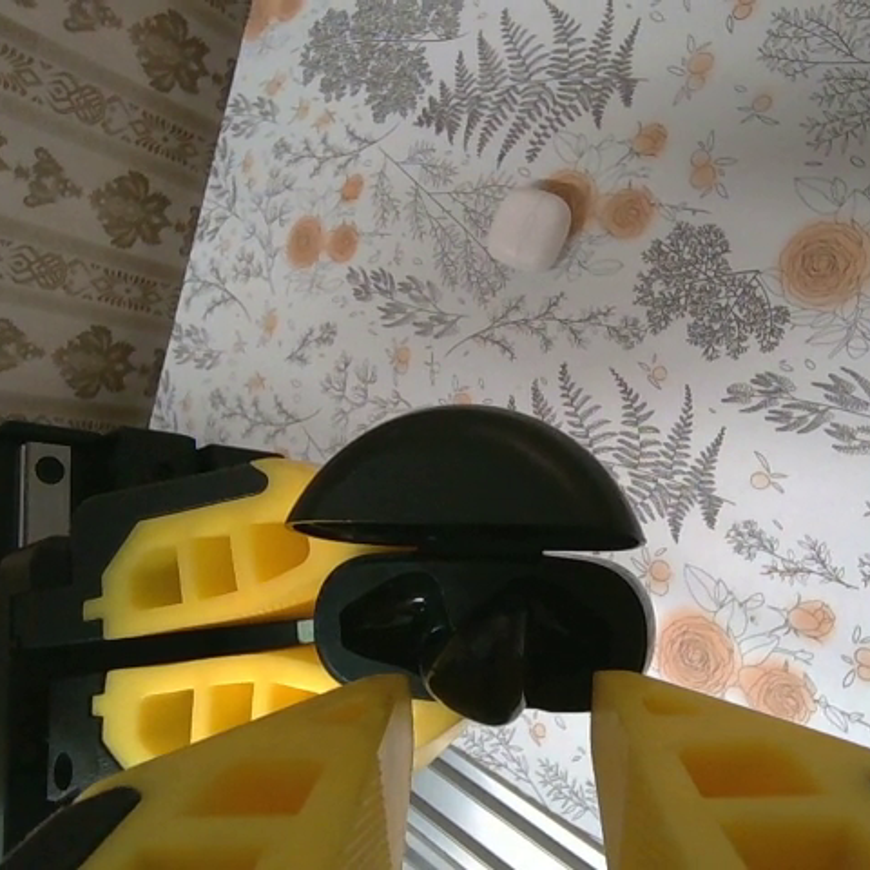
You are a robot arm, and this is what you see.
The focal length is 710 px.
Sorting items by how far they are from the camera, closest first, does the small white block at <533, 218> come after the lid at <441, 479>?
yes
Reading the picture as a north-up map, is the small white block at <533, 218> further north than the lid?
yes
Rotate this image 180 degrees: would the lid then appear lower than the small white block at <533, 218>?
no
